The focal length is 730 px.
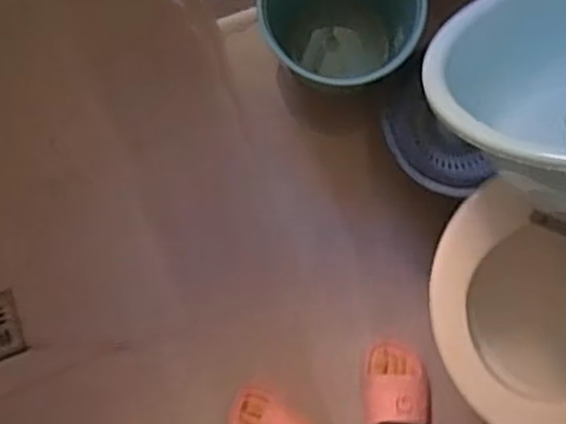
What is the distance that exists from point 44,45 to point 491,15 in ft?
2.92

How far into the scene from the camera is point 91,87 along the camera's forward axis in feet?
4.51

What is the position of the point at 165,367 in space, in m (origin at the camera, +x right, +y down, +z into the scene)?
(-0.196, 0.263, 1.348)

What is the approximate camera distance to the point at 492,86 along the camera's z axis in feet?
2.69

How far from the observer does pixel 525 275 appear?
102.7 centimetres

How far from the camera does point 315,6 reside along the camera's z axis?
122.5cm

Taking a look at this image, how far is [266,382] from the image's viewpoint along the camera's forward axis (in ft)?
4.34

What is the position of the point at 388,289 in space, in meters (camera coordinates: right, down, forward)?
(0.193, 0.134, 1.301)

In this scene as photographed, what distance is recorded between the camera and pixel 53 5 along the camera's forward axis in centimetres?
137.3

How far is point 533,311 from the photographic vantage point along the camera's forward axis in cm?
101.7

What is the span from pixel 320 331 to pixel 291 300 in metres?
0.08

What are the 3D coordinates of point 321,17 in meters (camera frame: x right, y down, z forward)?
(0.071, -0.341, 1.237)

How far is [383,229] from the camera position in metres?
1.32

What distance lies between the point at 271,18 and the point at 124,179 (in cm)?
46.8

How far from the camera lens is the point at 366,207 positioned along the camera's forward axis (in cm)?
132.6
